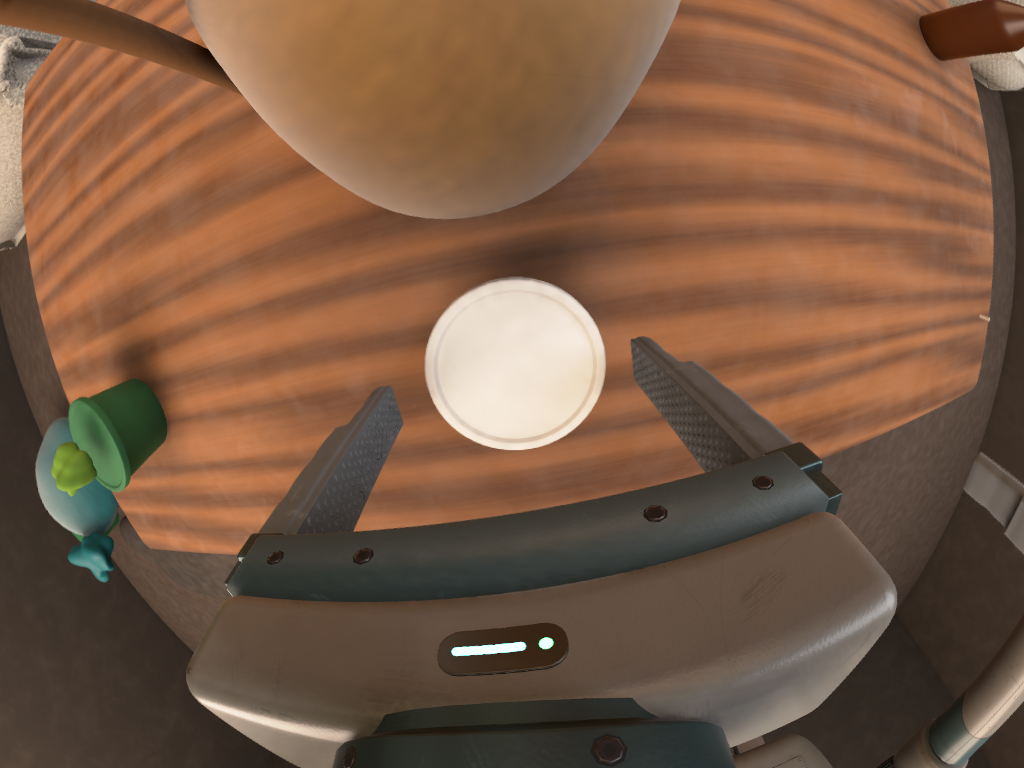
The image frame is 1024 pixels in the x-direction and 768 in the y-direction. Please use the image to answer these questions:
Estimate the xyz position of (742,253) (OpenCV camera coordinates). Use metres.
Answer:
(0.184, -0.104, 0.268)

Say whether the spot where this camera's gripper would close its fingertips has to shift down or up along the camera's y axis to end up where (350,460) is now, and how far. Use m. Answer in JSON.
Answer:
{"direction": "down", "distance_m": 0.031}

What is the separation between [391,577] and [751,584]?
62 millimetres

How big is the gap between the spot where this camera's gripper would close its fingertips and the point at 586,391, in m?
0.039

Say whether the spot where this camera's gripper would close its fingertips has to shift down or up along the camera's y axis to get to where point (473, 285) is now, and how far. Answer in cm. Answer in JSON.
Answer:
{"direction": "up", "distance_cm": 7.0}

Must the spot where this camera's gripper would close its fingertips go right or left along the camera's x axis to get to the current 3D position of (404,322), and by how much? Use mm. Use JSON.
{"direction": "left", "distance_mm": 81}

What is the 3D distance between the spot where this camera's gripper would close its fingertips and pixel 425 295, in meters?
0.114

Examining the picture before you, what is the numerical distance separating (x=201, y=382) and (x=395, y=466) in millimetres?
212

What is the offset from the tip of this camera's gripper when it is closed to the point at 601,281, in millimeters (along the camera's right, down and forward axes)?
(65, -74, 69)

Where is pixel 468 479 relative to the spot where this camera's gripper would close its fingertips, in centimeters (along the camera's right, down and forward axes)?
(-3.9, 8.4, 13.1)

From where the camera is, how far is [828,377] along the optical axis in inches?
12.20

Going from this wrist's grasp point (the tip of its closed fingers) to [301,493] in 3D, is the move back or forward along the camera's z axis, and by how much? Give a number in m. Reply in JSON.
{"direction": "back", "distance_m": 0.091}

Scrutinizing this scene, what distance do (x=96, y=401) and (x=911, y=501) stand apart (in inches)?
96.72

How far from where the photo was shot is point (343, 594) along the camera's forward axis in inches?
2.45

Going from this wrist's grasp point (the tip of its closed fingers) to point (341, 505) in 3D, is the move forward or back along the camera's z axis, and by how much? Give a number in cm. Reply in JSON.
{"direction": "back", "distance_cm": 7.9}

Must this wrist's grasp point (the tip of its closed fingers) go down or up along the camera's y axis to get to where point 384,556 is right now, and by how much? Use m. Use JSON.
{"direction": "down", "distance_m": 0.035}

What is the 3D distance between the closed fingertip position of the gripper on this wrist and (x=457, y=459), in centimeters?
14.7

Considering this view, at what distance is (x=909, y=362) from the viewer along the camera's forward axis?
30.5cm

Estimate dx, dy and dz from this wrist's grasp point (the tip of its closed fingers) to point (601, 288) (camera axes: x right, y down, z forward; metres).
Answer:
(0.065, -0.069, 0.071)

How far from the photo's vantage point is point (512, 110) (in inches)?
4.09
